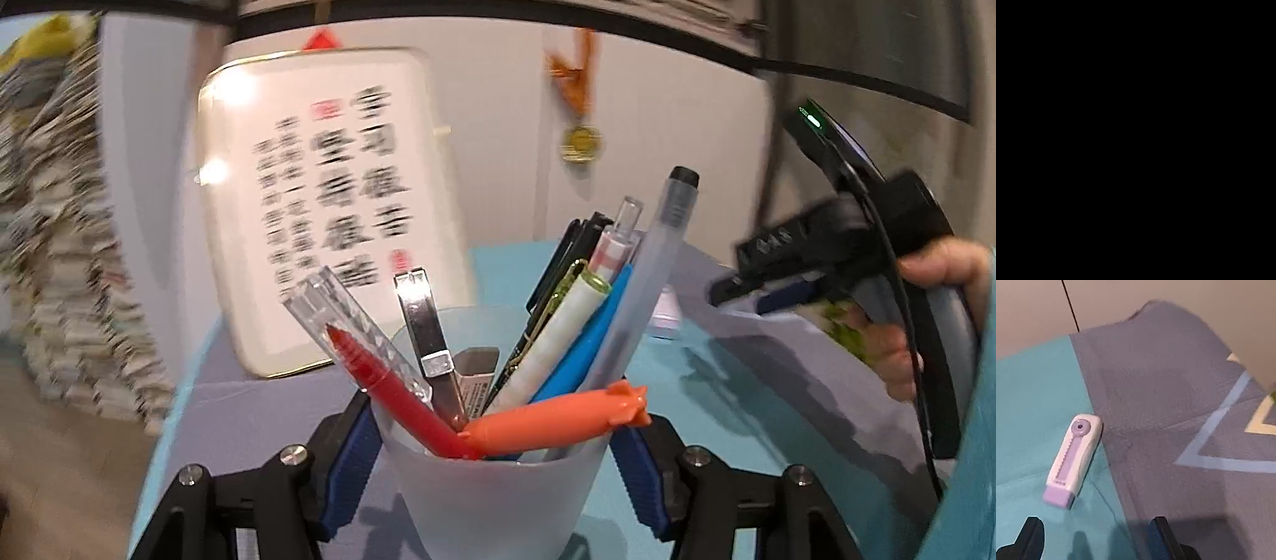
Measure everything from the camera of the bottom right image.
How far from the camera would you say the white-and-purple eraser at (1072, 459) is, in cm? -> Close to 19.2 centimetres.
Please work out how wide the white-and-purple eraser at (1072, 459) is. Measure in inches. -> 1.0 inches or so.
